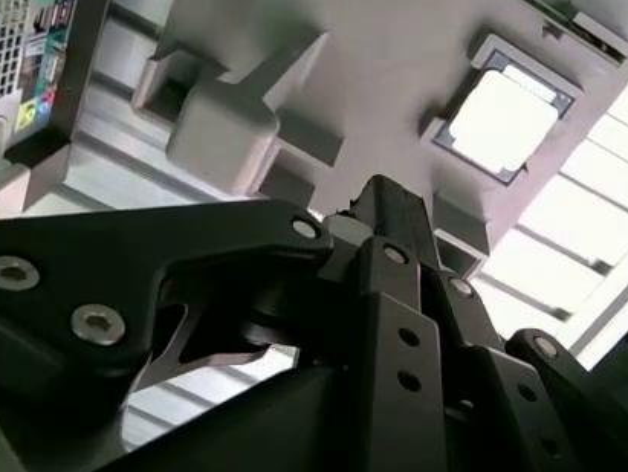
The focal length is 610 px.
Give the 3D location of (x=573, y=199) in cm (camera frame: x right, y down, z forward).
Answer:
(14.6, -2.1, 33.3)

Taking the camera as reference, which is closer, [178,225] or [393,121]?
[178,225]

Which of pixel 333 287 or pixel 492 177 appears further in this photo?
pixel 492 177

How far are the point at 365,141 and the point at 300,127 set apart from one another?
3.6cm

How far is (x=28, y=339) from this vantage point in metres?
0.07

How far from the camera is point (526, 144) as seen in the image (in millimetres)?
300

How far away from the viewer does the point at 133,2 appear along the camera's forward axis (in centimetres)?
32.4

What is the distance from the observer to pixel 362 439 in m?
0.07

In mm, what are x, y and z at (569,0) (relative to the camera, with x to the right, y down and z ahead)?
(120, -111, 280)

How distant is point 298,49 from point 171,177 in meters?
0.14

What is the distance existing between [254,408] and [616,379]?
1.50 m

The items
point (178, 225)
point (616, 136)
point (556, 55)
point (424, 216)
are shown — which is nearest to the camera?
point (178, 225)

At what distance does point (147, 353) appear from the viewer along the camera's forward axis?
7.5 cm

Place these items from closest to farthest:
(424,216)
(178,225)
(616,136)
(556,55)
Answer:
(178,225) < (424,216) < (556,55) < (616,136)

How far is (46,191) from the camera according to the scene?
13.72 inches

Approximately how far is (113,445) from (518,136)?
0.27 m

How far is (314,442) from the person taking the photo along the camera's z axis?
7.4 cm

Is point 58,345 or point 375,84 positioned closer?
point 58,345

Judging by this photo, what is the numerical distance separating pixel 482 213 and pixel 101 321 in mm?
292

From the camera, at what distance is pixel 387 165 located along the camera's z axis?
33.6cm

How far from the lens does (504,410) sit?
0.09m

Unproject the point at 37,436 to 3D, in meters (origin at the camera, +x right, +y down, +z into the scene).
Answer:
(-0.031, 0.023, 0.070)

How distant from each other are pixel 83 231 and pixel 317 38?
231 millimetres
